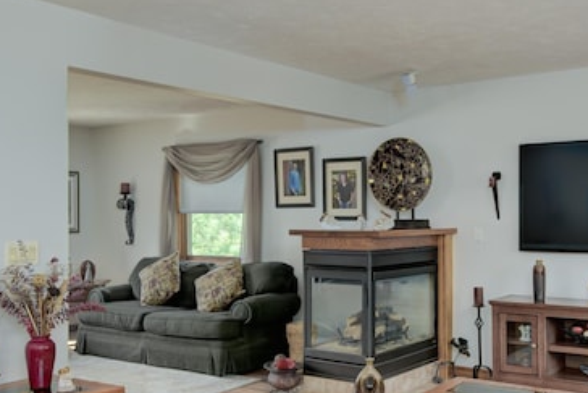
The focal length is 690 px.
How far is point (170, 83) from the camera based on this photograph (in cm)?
423

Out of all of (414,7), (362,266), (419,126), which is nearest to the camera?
(414,7)

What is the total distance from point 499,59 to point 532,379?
7.52 feet

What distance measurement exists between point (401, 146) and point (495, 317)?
1746mm

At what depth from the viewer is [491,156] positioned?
549 cm

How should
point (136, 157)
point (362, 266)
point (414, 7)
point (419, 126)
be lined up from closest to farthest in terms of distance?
point (414, 7)
point (362, 266)
point (419, 126)
point (136, 157)

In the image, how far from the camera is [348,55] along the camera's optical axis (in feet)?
15.4

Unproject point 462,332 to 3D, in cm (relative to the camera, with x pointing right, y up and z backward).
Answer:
(141, -114, -559)

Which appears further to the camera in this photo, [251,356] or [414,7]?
[251,356]

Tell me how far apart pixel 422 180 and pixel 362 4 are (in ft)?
8.22

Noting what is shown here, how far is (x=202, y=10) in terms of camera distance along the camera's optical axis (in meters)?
3.71

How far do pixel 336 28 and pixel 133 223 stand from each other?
195 inches

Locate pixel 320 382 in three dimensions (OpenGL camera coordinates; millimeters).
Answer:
(201, -1384, -5076)

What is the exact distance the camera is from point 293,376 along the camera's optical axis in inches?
199

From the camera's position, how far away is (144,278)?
707 cm

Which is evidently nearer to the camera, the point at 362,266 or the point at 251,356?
the point at 362,266

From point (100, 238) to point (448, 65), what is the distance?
5257 mm

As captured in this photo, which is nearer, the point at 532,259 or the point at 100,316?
the point at 532,259

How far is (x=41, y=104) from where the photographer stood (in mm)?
3608

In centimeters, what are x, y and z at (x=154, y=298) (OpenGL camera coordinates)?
(-136, -100, -691)

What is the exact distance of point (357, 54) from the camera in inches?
182

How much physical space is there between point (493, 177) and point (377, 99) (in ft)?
4.08

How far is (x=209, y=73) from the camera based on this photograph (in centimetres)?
445
